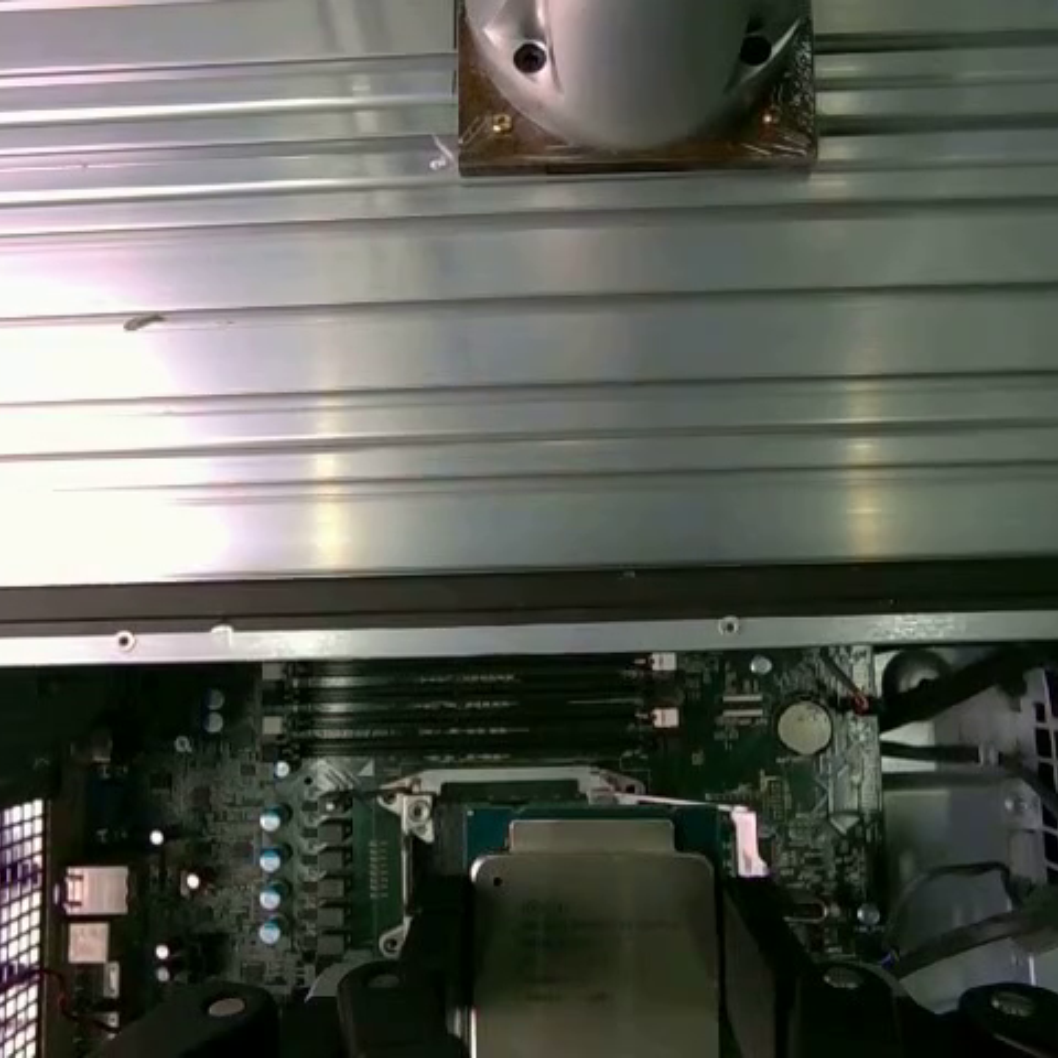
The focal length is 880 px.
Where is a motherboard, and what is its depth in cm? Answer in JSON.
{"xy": [305, 787], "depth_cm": 34.0}
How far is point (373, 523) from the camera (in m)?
0.383
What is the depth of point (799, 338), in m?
0.382
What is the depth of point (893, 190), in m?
0.385
